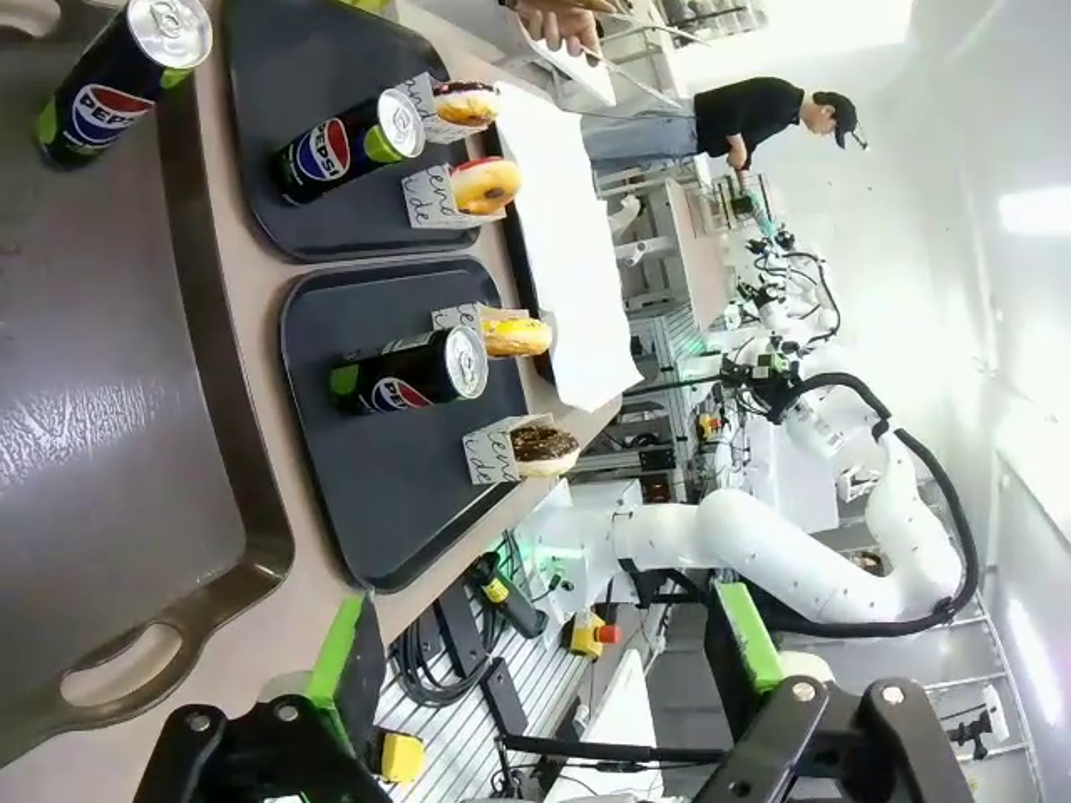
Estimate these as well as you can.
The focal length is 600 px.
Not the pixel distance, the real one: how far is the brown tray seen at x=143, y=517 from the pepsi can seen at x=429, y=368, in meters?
0.207 meters
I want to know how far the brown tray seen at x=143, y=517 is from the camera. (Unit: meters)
0.288 meters
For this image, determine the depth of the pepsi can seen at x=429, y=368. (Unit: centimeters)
39.8 centimeters
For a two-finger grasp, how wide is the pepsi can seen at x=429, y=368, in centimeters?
5.1 centimeters
